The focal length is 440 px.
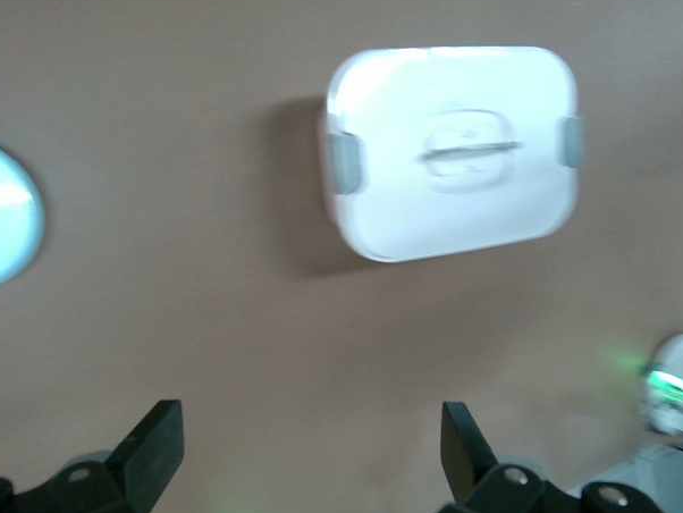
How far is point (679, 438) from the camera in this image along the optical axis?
96.4 centimetres

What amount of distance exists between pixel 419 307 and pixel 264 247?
27.0 cm

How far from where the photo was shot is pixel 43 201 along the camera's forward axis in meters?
0.535

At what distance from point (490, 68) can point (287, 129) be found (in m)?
0.273

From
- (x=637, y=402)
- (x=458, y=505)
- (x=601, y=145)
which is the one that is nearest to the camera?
(x=458, y=505)

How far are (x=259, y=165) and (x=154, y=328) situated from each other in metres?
0.266

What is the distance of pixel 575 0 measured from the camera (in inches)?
28.53

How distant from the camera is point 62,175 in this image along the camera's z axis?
1.765 feet

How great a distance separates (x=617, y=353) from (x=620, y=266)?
0.180 metres

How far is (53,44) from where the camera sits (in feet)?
1.694

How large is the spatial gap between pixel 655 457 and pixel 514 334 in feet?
1.660

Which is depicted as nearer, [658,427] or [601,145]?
[601,145]

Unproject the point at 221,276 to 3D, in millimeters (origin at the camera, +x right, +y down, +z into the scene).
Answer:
(-168, 28, 615)

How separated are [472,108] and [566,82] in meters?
0.143

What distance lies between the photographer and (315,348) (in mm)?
674

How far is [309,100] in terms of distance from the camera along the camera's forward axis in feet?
2.024

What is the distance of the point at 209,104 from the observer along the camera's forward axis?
57.8 cm

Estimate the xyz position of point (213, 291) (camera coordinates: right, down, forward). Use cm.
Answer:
(-17.9, 4.9, 61.4)

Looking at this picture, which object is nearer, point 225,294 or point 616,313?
point 225,294

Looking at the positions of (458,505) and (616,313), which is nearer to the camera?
(458,505)

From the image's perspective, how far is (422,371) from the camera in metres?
0.739

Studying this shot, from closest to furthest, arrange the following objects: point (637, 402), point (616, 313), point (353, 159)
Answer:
point (353, 159), point (616, 313), point (637, 402)

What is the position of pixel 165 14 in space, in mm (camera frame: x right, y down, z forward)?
(-221, -303, 547)
